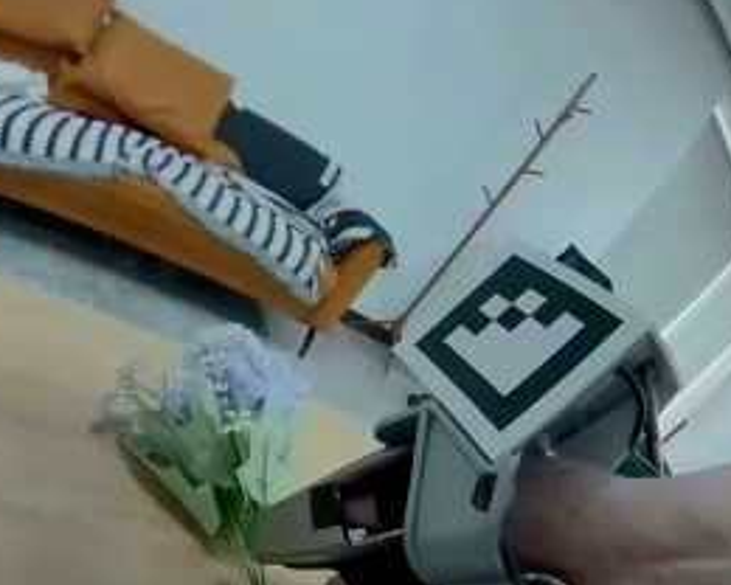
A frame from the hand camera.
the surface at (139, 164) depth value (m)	1.17
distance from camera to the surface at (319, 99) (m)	1.84
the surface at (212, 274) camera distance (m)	1.33
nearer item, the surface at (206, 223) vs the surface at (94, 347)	surface at (94, 347)
